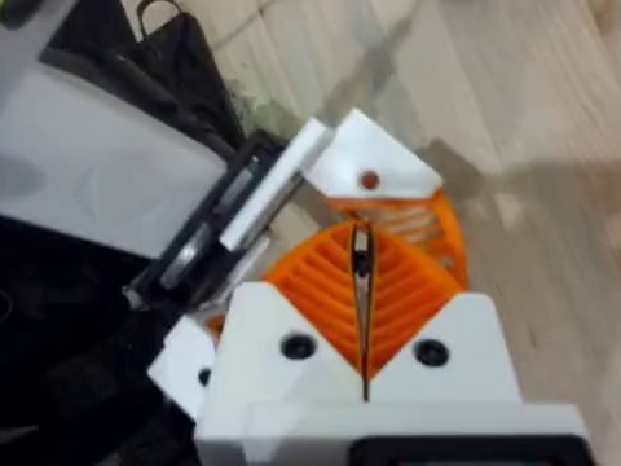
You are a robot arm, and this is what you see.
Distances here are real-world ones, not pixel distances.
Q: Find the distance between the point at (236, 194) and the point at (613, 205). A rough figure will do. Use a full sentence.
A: The distance of the point at (236, 194) from the point at (613, 205) is about 27 cm.
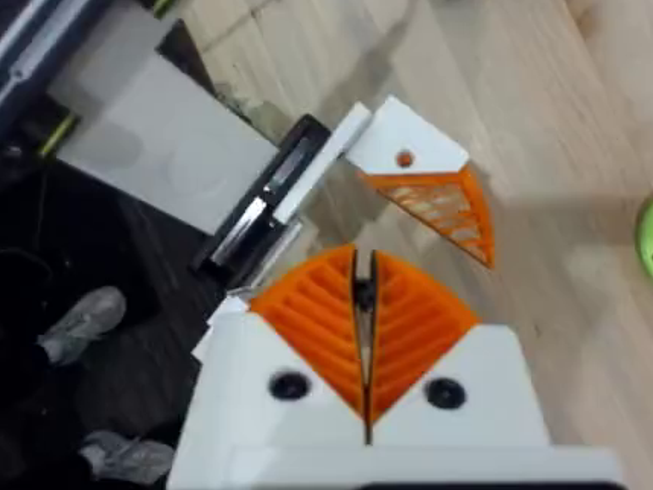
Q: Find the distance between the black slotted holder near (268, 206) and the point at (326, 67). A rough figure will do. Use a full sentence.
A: The distance of the black slotted holder near (268, 206) from the point at (326, 67) is about 23 cm.
